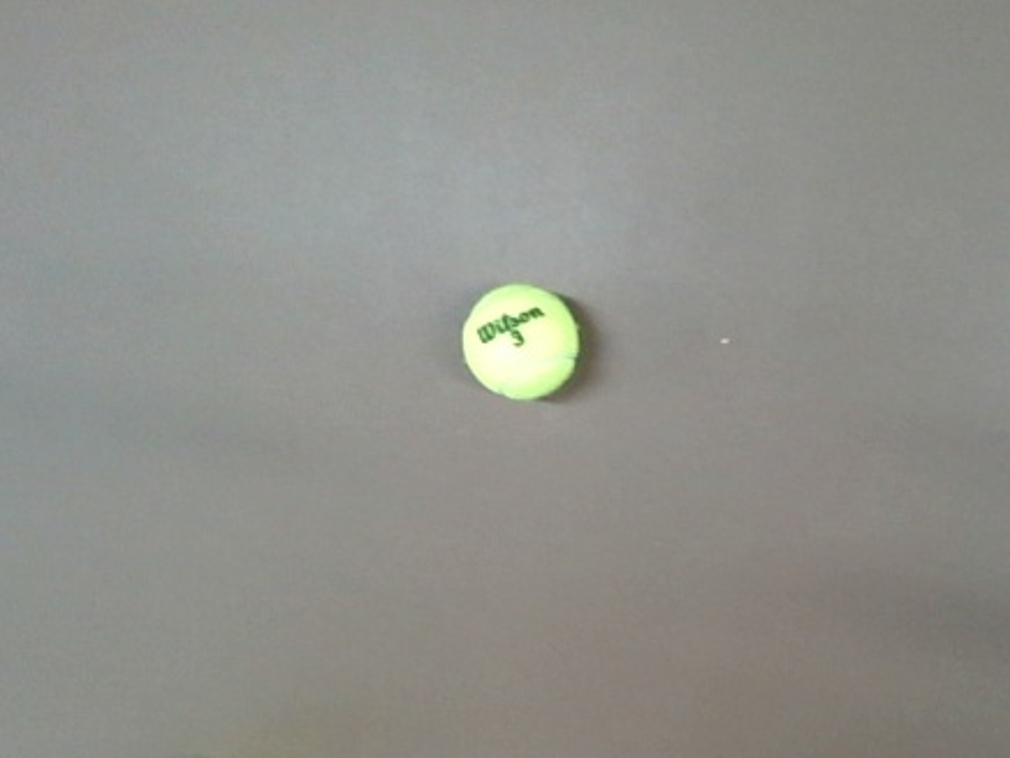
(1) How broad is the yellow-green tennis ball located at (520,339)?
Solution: I'd say 0.067m.
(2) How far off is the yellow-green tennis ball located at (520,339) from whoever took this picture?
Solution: Looks like 0.520m.
